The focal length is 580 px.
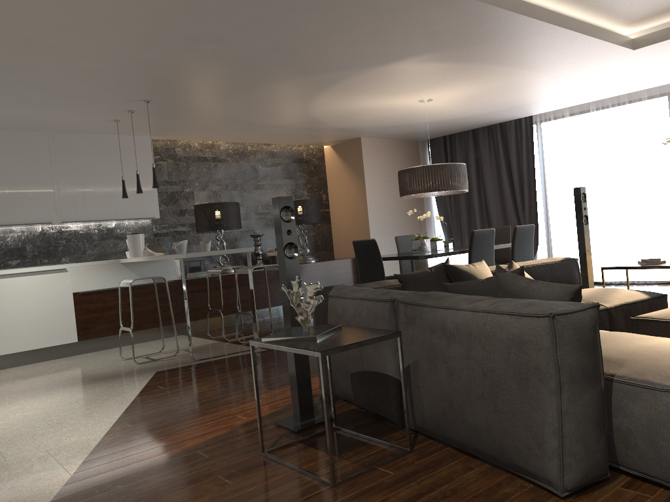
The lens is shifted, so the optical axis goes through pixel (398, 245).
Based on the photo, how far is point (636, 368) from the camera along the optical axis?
2.23 metres

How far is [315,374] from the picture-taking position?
4343mm

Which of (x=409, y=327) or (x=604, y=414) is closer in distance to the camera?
(x=604, y=414)

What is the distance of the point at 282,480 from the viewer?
247cm

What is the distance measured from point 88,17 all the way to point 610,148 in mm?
6526

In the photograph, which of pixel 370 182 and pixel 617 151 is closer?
pixel 617 151

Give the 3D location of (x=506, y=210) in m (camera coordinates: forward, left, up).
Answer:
(8.93, -1.67, 0.55)

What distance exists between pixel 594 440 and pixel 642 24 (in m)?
4.41

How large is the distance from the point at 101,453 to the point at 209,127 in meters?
4.80

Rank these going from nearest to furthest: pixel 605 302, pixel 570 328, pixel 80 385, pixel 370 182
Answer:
pixel 570 328, pixel 605 302, pixel 80 385, pixel 370 182

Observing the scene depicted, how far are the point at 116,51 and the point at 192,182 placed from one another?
12.8ft

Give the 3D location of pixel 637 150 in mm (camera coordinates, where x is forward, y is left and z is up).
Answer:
(7709, -3206, 1269)

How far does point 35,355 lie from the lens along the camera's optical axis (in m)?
6.01

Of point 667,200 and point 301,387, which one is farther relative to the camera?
point 667,200

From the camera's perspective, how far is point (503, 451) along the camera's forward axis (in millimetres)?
2279

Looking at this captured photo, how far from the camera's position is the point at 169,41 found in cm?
405

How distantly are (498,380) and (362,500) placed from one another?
2.30ft

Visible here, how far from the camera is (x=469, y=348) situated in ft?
7.84

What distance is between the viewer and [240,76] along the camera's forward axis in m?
5.05

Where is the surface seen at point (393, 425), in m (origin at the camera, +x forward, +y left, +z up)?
(3.03, 0.03, -0.95)

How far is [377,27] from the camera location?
4.16 metres

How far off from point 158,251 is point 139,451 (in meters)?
4.34

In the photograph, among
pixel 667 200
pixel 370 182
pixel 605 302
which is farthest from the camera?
pixel 370 182
